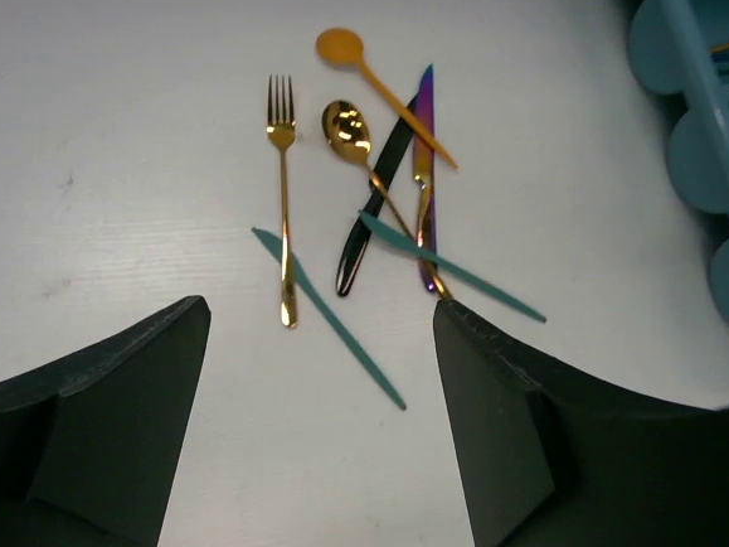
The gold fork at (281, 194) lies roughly 0.275 m from the fingertips.
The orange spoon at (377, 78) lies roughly 0.353 m from the fingertips.
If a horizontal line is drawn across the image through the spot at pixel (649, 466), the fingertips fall above it.
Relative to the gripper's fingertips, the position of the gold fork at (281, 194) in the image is higher.
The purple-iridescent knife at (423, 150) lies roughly 0.321 m from the fingertips.
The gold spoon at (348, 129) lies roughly 0.293 m from the fingertips.
